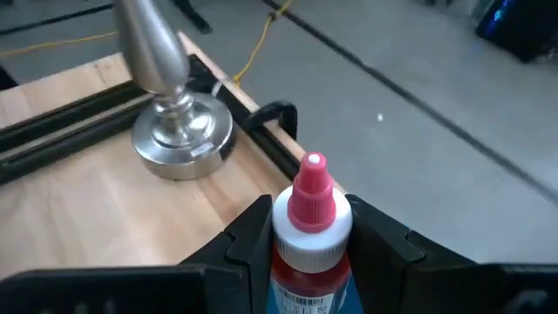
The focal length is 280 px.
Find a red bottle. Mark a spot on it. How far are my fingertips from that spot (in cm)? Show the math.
Where the fingertips would meet: at (310, 206), depth ≈ 10.9 cm
Red bottle: at (310, 216), depth ≈ 8.1 cm
Ahead = object depth − fingertip depth = 8.1 − 10.9 = -2.8 cm
Right of the fingertips ≈ -0.3 cm
Down from the fingertips ≈ -0.2 cm
Straight-line distance = √(ahead² + right² + down²) = √((-2.8)² + (-0.3)² + (-0.2)²) = 2.8 cm
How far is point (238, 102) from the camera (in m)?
0.413
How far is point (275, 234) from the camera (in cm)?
8.8
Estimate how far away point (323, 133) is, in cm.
152.3
